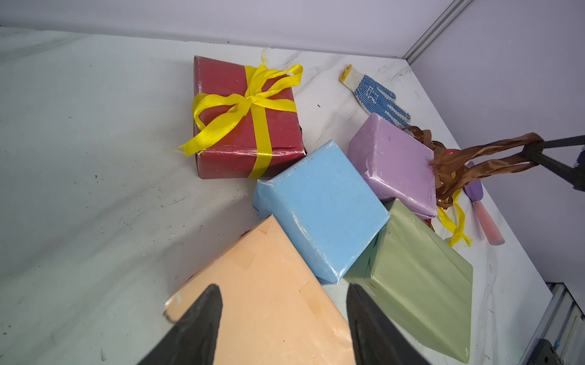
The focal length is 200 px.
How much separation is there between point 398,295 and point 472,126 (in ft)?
2.017

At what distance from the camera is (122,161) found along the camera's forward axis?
0.258 metres

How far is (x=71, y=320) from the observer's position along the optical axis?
7.60 inches

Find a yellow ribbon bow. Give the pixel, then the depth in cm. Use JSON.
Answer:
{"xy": [243, 107], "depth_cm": 24.7}

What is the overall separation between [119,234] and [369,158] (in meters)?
0.341

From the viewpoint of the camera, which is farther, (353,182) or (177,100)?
(177,100)

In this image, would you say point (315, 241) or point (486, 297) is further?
point (486, 297)

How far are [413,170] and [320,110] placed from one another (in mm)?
207

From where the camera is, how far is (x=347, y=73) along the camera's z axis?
0.493 m

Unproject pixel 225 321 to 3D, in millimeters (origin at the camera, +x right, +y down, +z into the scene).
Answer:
(-56, 119, 184)

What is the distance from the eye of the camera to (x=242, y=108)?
0.246m

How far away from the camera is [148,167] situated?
267mm

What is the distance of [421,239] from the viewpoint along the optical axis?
12.02 inches

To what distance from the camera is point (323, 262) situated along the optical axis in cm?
22.3

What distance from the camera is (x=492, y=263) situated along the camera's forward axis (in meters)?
0.453

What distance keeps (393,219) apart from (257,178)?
0.207 metres

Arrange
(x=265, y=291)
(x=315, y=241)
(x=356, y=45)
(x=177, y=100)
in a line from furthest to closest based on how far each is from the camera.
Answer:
(x=356, y=45) > (x=177, y=100) > (x=315, y=241) > (x=265, y=291)

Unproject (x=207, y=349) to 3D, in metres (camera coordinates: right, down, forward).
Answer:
(-0.032, 0.063, 0.081)
